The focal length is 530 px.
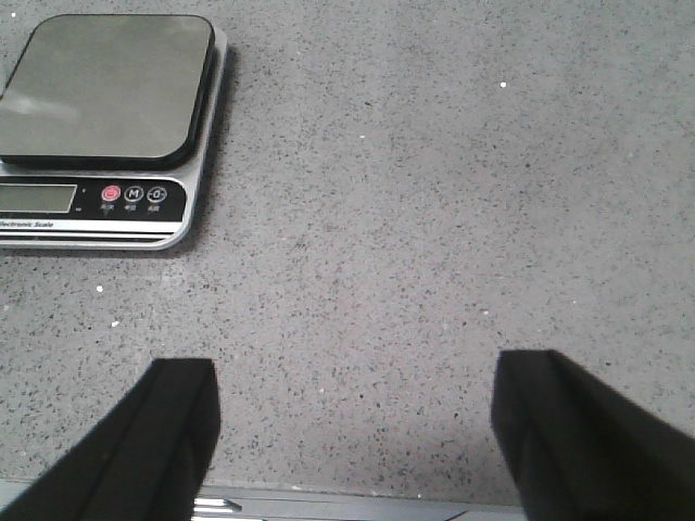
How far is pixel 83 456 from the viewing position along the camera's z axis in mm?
75

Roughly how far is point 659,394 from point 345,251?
0.195 metres

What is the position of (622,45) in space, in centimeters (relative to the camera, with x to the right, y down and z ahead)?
(22.9, -16.6, 44.2)

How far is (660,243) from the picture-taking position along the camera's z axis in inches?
13.59

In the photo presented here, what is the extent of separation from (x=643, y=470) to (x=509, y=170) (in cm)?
32.5

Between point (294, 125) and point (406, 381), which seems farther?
point (294, 125)

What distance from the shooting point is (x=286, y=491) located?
27.3cm

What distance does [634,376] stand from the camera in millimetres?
301

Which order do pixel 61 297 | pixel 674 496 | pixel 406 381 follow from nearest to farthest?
pixel 674 496 → pixel 406 381 → pixel 61 297

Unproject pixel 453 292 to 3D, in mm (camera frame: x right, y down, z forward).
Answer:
(67, 27, 329)

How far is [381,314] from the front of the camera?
32.2 centimetres

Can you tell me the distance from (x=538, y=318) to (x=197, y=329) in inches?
7.98

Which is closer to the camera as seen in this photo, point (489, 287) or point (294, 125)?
point (489, 287)

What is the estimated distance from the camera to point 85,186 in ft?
1.132

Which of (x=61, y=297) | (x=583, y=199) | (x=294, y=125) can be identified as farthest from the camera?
(x=294, y=125)

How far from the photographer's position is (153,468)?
0.074 m

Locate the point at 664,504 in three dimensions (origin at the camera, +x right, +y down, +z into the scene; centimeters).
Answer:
(4.1, 3.3, 6.8)

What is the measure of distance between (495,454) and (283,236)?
180mm

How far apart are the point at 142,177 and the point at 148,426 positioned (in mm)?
294

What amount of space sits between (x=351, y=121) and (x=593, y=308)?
0.695 ft

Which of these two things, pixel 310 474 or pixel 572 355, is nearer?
pixel 310 474

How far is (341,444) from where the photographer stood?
284 millimetres

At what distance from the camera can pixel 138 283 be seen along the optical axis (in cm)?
33.4
